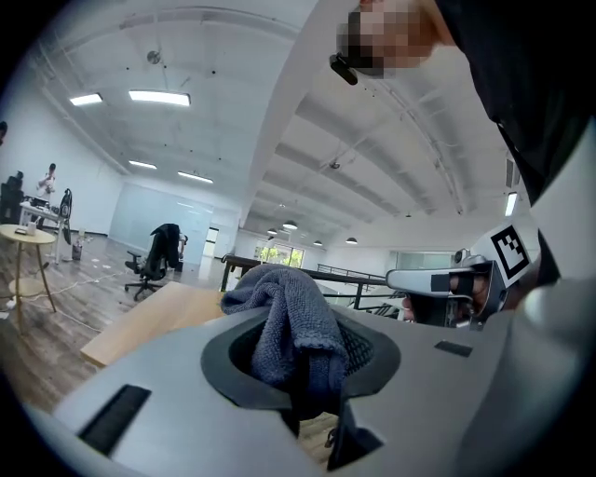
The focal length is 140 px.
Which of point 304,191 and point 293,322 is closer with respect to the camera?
point 293,322

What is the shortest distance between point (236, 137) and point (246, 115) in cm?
76.0

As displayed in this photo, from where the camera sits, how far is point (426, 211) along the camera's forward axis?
3696 millimetres

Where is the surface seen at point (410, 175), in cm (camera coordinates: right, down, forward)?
(276.5, -152.1, 271.7)

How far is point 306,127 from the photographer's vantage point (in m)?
2.29

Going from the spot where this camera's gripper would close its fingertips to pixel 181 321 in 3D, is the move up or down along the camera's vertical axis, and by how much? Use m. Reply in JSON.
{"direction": "down", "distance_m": 0.292}

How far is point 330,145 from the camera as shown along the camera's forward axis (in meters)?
2.66

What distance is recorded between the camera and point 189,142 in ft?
9.07

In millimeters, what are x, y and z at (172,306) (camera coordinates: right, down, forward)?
(-594, 332, 502)

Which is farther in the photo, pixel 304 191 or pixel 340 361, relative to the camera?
pixel 304 191

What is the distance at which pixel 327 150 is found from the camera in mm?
2833

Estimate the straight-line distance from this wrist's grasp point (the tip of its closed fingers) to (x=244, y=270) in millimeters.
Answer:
1088

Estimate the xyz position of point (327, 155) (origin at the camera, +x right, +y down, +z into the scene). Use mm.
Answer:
(716, -1947, 2988)

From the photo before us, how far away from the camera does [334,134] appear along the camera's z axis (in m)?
2.11

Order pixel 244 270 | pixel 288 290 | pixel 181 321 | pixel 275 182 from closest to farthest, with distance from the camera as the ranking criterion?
pixel 288 290, pixel 181 321, pixel 244 270, pixel 275 182

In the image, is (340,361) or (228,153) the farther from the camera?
(228,153)

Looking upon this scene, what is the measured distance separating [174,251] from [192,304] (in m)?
1.57

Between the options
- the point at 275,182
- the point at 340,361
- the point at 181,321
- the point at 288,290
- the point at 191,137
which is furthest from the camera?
the point at 275,182

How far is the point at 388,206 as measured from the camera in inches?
176.47

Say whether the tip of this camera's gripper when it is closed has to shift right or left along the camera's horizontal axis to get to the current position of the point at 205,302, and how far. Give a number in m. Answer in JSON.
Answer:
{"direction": "left", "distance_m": 0.537}

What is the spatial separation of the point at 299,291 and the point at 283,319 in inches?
0.81

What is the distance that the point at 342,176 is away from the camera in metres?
3.68

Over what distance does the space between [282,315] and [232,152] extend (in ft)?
14.22

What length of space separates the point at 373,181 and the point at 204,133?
4552 millimetres

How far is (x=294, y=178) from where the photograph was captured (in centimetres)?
415.2

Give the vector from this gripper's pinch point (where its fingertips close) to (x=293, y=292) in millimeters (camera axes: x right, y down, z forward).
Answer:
(-10, -18, -21)

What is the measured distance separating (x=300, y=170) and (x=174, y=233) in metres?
3.32
